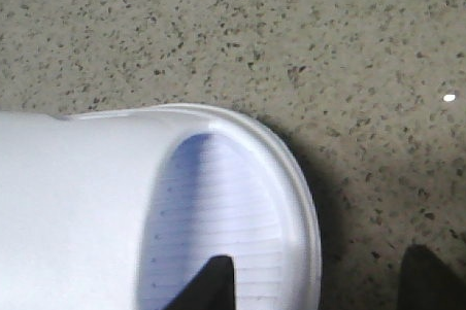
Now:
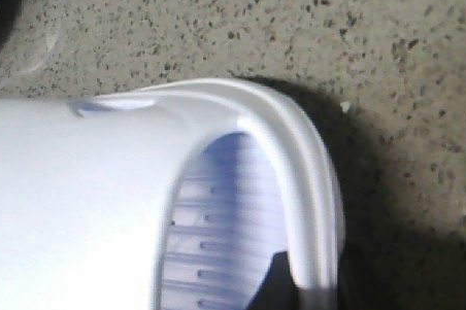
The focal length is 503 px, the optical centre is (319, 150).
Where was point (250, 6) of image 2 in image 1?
[173, 50]
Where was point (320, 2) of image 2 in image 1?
[231, 45]
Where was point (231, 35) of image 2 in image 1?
[157, 72]
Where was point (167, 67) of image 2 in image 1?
[96, 100]
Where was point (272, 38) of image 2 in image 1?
[193, 72]
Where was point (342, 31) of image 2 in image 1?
[250, 63]
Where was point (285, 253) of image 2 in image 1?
moved
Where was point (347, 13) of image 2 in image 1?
[253, 51]
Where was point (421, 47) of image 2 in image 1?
[307, 70]
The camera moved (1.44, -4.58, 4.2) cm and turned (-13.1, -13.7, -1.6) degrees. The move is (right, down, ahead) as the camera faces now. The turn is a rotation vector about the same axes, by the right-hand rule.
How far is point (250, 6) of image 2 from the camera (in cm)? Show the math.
Same point in image 1: (173, 50)
Lens distortion: small
Corrected for the turn = (173, 50) rotated by (13.1, 13.7, 1.6) degrees = (296, -74)
Disparity in y = -74 − 6 = -80 px
Pixels from centre = -74 − 150 = -224 px
Depth = (focal length × move down − pixels from centre × move ahead) ÷ disparity = (503 × (-4.58) − (-224) × 4.2) ÷ (-80) = (-2303.74 − (-940.8)) ÷ (-80) = -1362.94 ÷ (-80) = 17.0 cm
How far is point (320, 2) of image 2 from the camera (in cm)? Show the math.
Same point in image 1: (231, 45)
Lens distortion: small
Corrected for the turn = (231, 45) rotated by (13.1, 13.7, 1.6) degrees = (355, -83)
Disparity in y = -83 − 2 = -85 px
Pixels from centre = -83 − 150 = -233 px
Depth = (focal length × move down − pixels from centre × move ahead) ÷ disparity = (503 × (-4.58) − (-233) × 4.2) ÷ (-85) = (-2303.74 − (-978.6)) ÷ (-85) = -1325.14 ÷ (-85) = 15.6 cm
